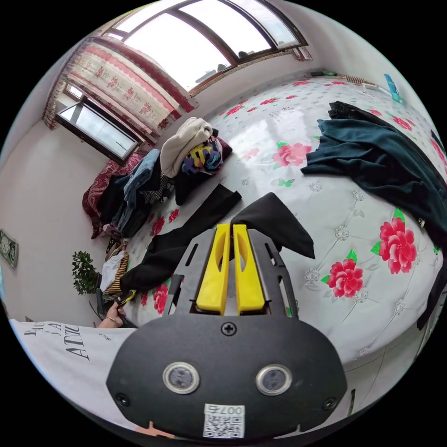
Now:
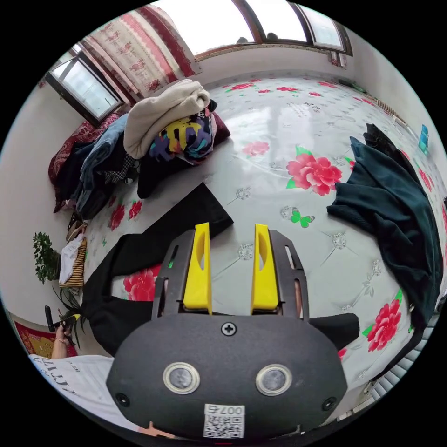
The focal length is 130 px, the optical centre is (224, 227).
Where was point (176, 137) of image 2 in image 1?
[198, 156]
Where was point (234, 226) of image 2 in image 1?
[242, 200]
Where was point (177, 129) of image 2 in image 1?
[197, 152]
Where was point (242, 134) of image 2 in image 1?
[241, 147]
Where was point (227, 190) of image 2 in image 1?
[236, 183]
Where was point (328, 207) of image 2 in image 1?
[302, 169]
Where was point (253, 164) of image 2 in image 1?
[250, 163]
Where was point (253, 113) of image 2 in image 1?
[246, 130]
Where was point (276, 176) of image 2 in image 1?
[266, 165]
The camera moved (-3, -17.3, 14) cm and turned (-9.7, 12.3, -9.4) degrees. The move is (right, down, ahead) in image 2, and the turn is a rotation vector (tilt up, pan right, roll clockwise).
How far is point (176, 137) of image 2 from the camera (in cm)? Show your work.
Same point in image 1: (198, 156)
Lens distortion: too large to triangulate
Depth: about 29.1 cm
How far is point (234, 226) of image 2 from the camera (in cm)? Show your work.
Same point in image 1: (242, 200)
Lens distortion: small
Corrected for the turn = (242, 200) rotated by (9.7, -12.3, 9.4) degrees = (220, 178)
Shift in y = 178 - 226 = -48 px
Pixels from centre = 178 - 227 = -49 px
Depth = (focal length * move down - pixels from centre * move ahead) / shift = (130 * (-17.3) - (-49) * 14) / (-48) = (-2249 - (-686)) / (-48) = -1563 / (-48) = 32.6 cm
